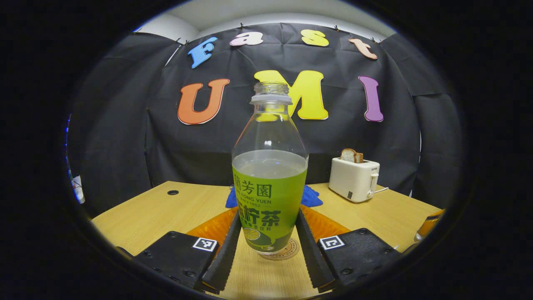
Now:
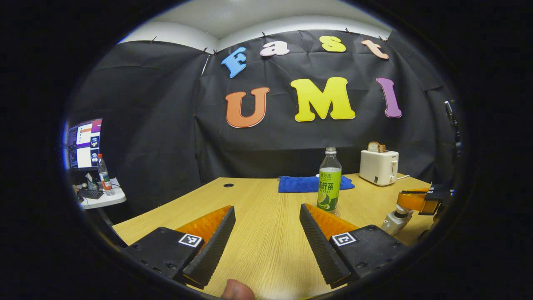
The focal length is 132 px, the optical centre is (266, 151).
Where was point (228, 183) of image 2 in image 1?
[173, 189]
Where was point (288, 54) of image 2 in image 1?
[260, 44]
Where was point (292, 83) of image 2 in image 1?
[256, 74]
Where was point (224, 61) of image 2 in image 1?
[191, 51]
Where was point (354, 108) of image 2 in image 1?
[327, 107]
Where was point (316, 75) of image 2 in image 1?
[286, 67]
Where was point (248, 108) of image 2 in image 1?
[202, 102]
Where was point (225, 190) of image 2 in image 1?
[167, 198]
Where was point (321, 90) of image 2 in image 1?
[290, 83]
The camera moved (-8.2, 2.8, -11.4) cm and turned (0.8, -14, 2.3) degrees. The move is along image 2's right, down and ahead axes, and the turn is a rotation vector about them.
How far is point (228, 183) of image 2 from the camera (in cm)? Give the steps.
In image 1: (173, 189)
Lens distortion: too large to triangulate
Depth by eye ≈ 66.9 cm
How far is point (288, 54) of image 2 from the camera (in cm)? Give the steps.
In image 1: (260, 44)
Lens distortion: too large to triangulate
Depth by eye ≈ 67.2 cm
